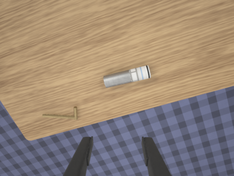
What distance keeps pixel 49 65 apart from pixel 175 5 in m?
0.190

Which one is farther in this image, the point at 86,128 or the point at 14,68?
the point at 86,128

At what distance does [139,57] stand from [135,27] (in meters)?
0.041

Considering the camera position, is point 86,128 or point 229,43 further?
point 86,128

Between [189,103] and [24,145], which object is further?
[24,145]

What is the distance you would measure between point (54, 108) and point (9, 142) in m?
0.121

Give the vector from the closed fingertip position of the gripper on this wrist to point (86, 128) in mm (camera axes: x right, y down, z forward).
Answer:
(-54, 29, 153)

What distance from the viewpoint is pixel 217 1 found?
196 mm

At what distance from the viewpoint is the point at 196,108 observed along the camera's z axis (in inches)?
9.92

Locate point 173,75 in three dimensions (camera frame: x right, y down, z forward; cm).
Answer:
(8.3, -1.8, 23.3)

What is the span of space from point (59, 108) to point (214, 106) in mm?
248

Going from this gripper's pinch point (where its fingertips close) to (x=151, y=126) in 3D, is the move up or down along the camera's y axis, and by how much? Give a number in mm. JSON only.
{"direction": "down", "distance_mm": 25}

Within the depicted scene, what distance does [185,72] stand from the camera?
0.757 ft

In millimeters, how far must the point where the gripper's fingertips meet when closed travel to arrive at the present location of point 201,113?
190

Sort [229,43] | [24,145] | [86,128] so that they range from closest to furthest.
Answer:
[229,43] < [86,128] < [24,145]

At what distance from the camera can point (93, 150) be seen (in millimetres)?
292

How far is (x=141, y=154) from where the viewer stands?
292 mm

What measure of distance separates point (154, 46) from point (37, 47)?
16.6 cm

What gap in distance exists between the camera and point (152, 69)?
231mm

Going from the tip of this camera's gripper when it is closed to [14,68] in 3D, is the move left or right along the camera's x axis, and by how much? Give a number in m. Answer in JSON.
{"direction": "left", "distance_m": 0.154}

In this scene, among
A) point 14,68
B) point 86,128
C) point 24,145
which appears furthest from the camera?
point 24,145

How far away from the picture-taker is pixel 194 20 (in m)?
0.205

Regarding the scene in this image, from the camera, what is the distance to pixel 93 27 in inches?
8.38

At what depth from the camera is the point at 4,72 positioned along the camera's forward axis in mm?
243

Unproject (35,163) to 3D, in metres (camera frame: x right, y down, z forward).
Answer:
(-0.160, 0.147, 0.311)

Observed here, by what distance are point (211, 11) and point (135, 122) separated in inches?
7.50

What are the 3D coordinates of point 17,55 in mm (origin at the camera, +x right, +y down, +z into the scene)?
(-145, -47, 231)
